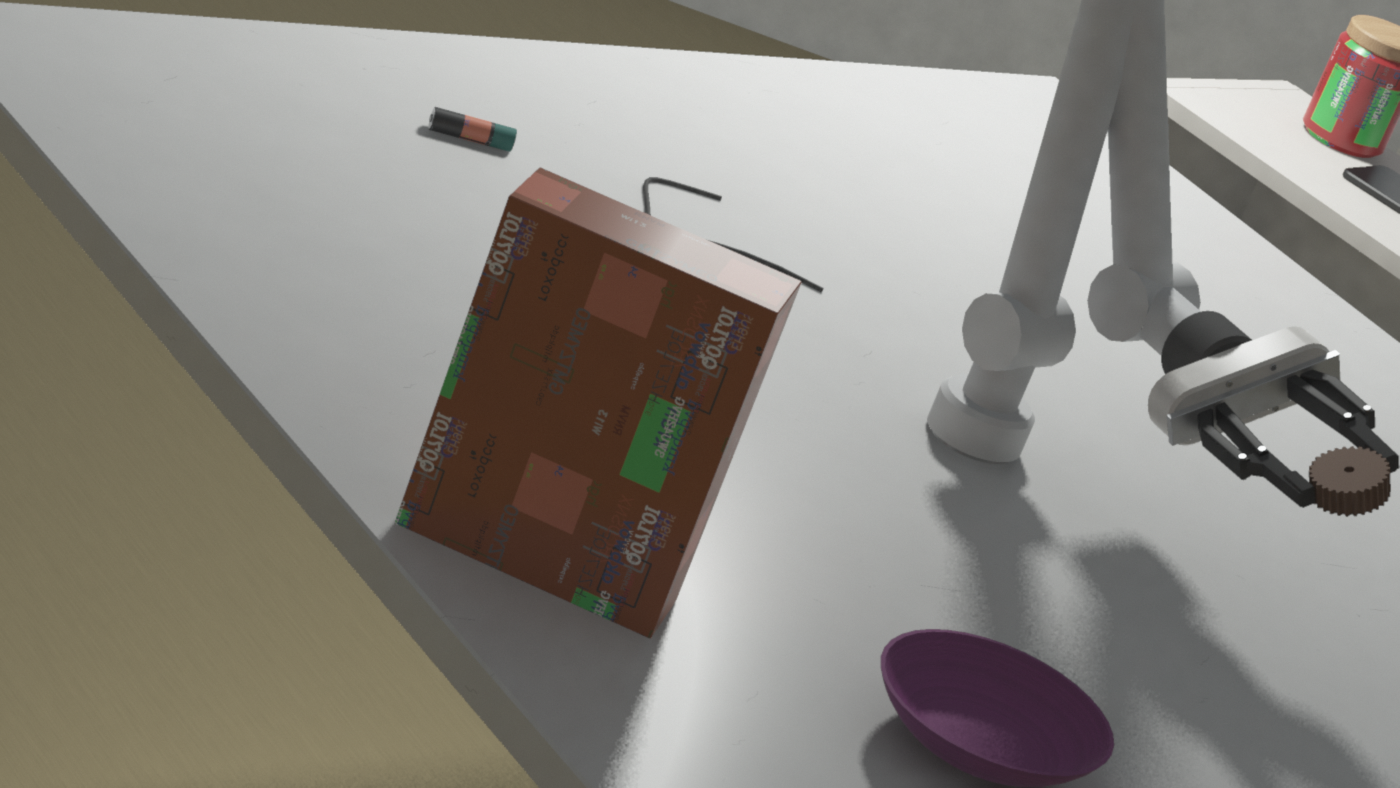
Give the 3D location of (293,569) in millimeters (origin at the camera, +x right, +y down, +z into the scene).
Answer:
(-399, 172, 3440)

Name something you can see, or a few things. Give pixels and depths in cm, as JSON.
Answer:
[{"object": "battery", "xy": [472, 129], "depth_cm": 265.0}, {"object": "bowl", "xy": [994, 709], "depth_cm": 213.9}]

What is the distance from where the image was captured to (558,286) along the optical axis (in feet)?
6.621

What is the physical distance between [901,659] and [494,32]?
2922 millimetres

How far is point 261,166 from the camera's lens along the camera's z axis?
249.0 centimetres

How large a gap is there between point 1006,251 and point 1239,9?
2488 millimetres

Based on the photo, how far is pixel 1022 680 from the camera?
2.149m

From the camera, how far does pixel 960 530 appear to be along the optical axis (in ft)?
7.728

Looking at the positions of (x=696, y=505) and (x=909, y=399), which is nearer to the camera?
(x=696, y=505)

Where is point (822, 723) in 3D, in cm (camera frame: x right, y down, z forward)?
(7.2, 19.4, 206.3)

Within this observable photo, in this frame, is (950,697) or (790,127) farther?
(790,127)

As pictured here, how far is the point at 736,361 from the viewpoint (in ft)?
6.579

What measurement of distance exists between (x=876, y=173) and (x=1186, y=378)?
1.985 feet

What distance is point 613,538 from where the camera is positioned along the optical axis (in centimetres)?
206.5

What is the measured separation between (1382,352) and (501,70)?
77.2 centimetres

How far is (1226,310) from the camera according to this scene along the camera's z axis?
2893mm

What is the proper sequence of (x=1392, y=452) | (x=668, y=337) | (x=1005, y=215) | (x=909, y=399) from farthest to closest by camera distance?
(x=1005, y=215), (x=909, y=399), (x=1392, y=452), (x=668, y=337)

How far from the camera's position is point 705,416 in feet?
6.634
